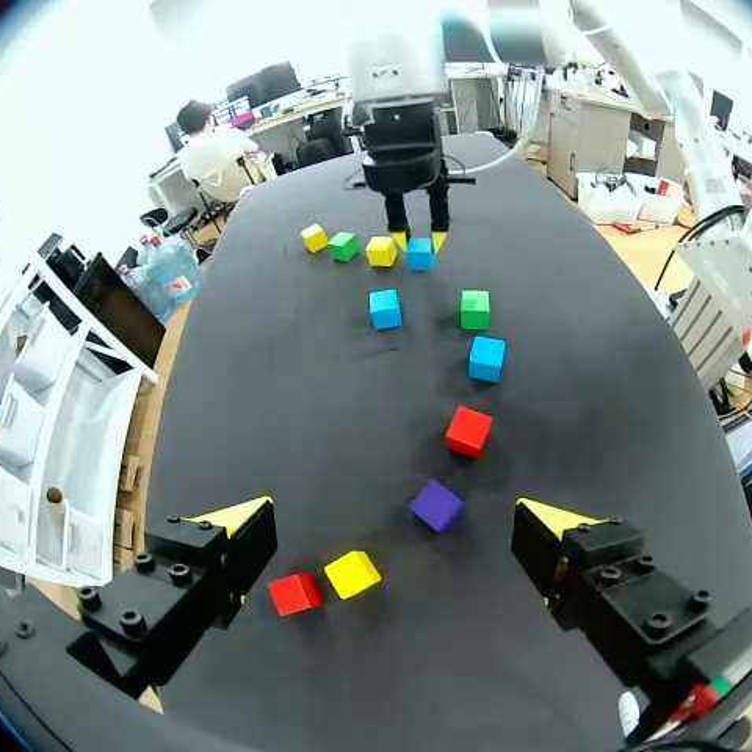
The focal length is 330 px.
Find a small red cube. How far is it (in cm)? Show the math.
Location: (469, 426)
Opposite edges: (460, 453), (476, 410)
Span in pixels = sqrt((476 - 460)^2 + (453 - 410)^2) = 46 px
True span: about 3.8 cm
Depth = focal length * true span / span in pixels = 330 * 3.8 / 46 = 27.3 cm
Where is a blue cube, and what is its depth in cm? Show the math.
Location: (488, 353)
Opposite edges: (483, 379), (490, 337)
Span in pixels = sqrt((490 - 483)^2 + (379 - 337)^2) = 43 px
True span: about 4.0 cm
Depth = focal length * true span / span in pixels = 330 * 4.0 / 43 = 30.7 cm
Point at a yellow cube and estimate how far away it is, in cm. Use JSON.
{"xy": [351, 572], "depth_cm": 21.9}
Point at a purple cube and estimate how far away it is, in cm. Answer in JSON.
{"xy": [434, 505], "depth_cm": 23.6}
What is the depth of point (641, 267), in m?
1.33
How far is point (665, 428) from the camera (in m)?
0.25
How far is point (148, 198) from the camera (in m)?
1.93
